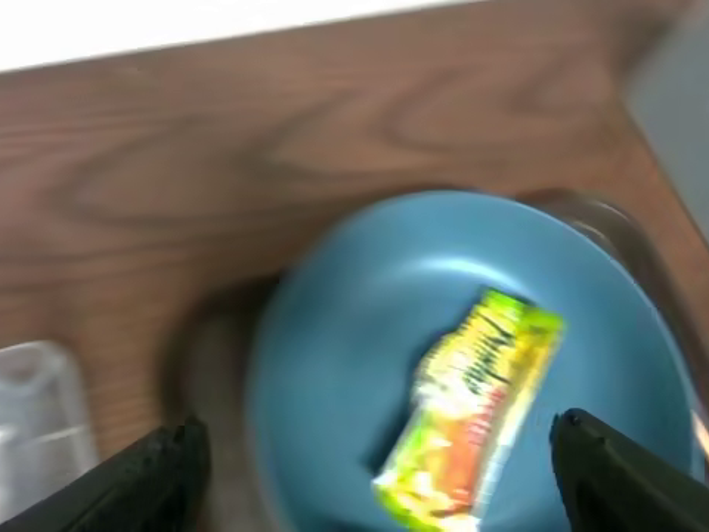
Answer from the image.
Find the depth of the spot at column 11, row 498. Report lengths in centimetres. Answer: 21.0 centimetres
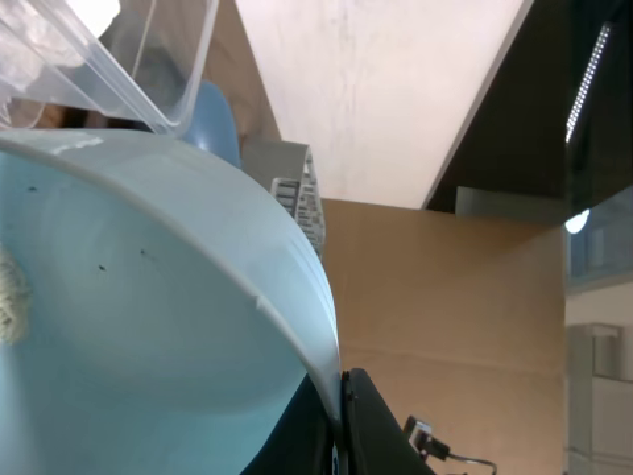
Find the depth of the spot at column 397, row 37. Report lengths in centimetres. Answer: 58.0 centimetres
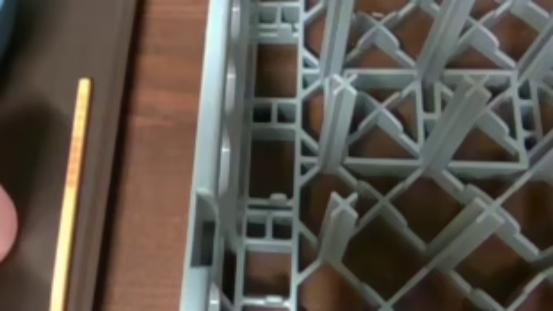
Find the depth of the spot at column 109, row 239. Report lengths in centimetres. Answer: 31.6 centimetres
